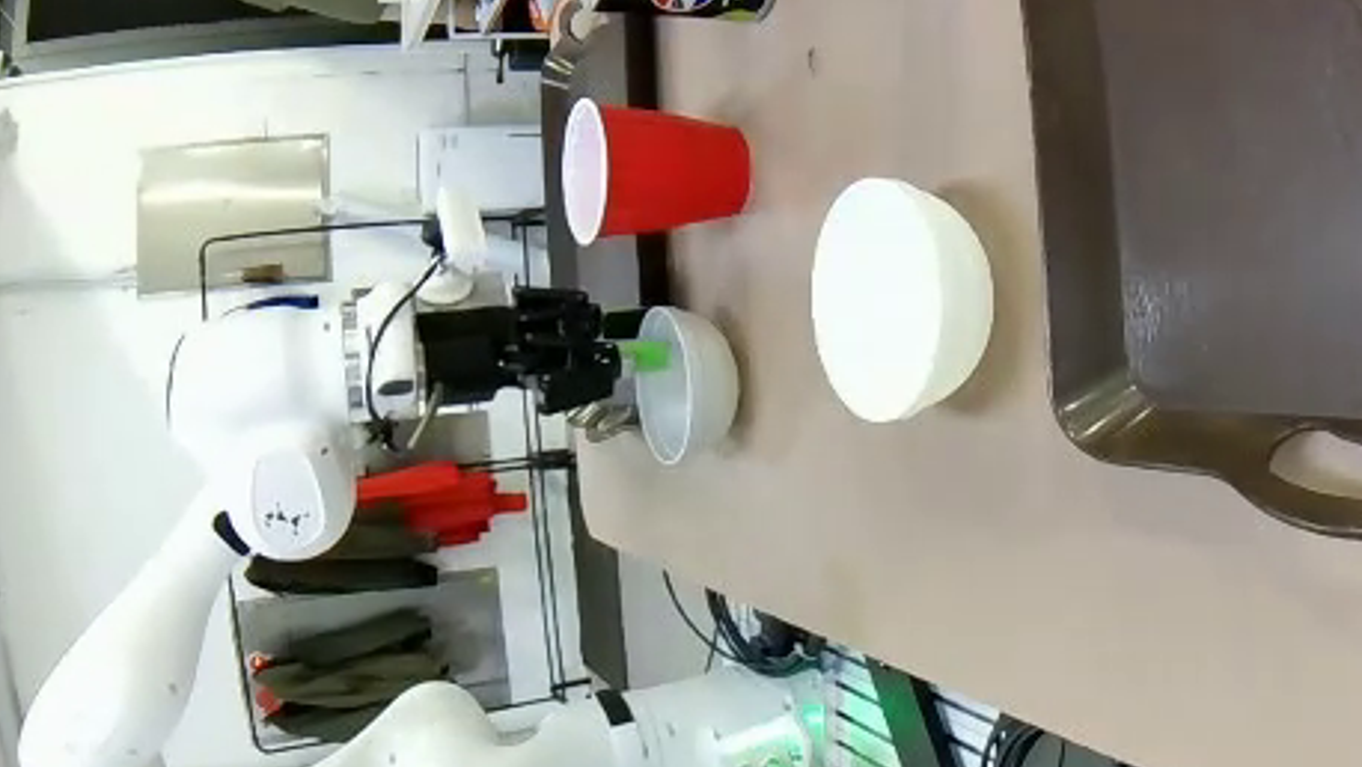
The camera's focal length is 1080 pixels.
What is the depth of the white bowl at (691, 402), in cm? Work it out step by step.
Actual size ≈ 10.3 cm
Opposite edges: (688, 313), (688, 459)
Size in the image = 459 - 313 = 146 px
Distance = focal length × actual size / size in the image = 1080 × 10.3 / 146 = 76.2 cm
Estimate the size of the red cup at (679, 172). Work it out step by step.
Actual size ≈ 12.5 cm
Opposite edges: (563, 172), (750, 172)
Size in the image = 750 - 563 = 187 px
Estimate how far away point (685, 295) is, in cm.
82.1
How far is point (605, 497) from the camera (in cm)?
110.1
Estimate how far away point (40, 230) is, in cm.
325.6
